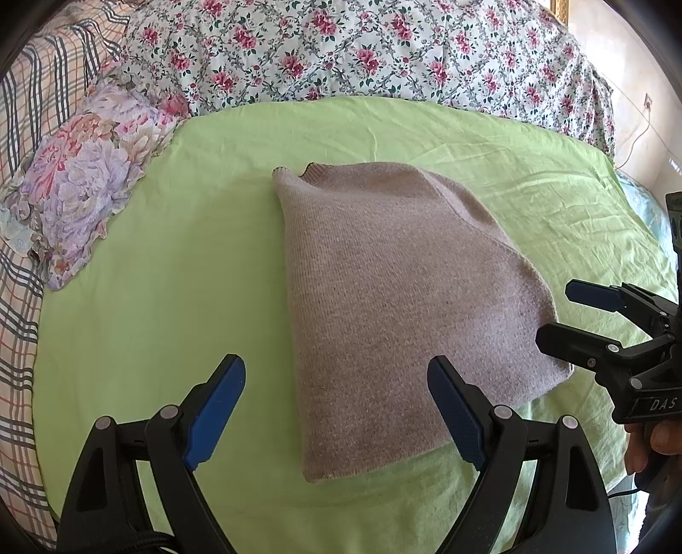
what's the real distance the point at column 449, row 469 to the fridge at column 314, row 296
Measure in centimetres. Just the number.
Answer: Not visible.
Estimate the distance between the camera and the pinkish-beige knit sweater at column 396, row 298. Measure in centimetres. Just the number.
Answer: 17.4
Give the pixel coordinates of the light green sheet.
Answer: column 171, row 298
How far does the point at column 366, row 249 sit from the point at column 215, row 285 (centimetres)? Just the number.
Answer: 15.4
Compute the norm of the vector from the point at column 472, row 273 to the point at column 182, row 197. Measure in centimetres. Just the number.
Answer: 37.9
